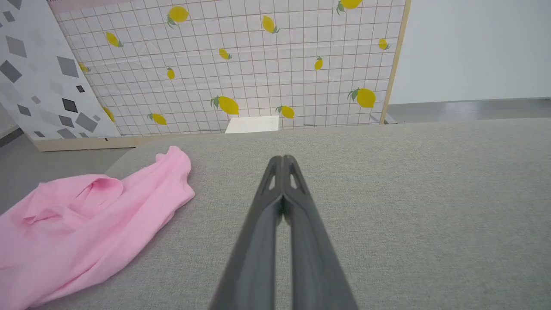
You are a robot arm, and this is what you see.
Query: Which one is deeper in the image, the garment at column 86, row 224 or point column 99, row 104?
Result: Point column 99, row 104
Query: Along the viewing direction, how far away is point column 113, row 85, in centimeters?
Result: Around 86.7 centimeters
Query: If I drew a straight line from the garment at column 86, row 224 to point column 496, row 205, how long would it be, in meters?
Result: Around 0.461 meters
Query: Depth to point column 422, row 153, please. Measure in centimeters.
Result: Around 32.6 centimeters
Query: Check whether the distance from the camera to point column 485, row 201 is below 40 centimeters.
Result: Yes
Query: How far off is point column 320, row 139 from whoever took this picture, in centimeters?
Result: Around 38.8 centimeters
